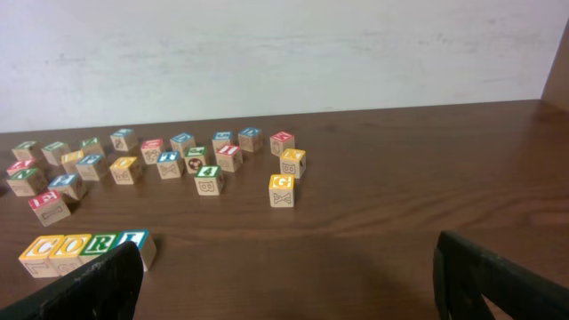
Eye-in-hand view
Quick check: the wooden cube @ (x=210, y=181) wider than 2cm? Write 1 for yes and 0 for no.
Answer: 1
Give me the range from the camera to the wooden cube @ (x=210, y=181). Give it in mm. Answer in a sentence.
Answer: The wooden cube @ (x=210, y=181) sits 386mm from the camera.
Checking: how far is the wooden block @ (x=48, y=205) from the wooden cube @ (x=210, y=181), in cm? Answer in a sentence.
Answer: The real-world distance between the wooden block @ (x=48, y=205) and the wooden cube @ (x=210, y=181) is approximately 19.8cm.
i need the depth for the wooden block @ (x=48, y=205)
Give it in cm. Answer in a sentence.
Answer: From where the picture was taken, the wooden block @ (x=48, y=205) is about 35.3cm away.
